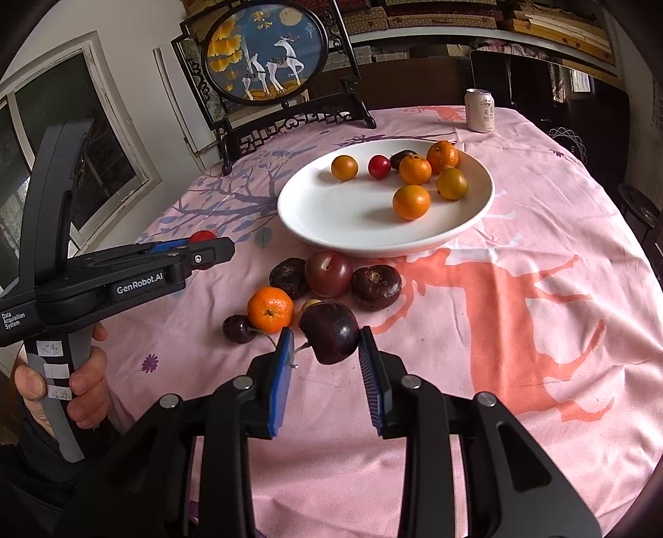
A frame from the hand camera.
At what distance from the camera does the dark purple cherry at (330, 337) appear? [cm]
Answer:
11.5 cm.
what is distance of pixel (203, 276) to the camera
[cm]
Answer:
29.5 cm.
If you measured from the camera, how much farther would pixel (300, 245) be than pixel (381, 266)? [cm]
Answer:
7.6 cm.
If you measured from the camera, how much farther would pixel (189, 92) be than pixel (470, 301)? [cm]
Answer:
93.1 cm.
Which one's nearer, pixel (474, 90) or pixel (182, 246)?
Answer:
Pixel (182, 246).
